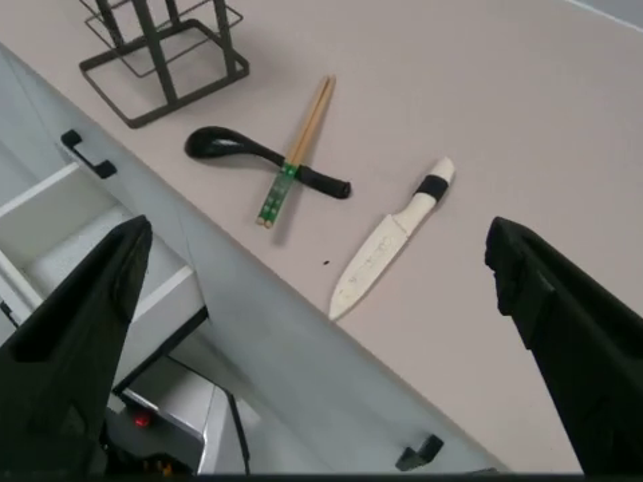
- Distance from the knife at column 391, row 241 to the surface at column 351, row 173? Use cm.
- about 8.6 centimeters
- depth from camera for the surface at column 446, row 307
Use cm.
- about 36.2 centimeters
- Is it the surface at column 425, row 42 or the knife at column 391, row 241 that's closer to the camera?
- the knife at column 391, row 241
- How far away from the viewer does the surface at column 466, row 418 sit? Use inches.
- about 12.6 inches
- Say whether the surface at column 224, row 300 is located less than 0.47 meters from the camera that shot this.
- no
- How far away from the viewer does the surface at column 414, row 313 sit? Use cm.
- about 35.4 centimeters
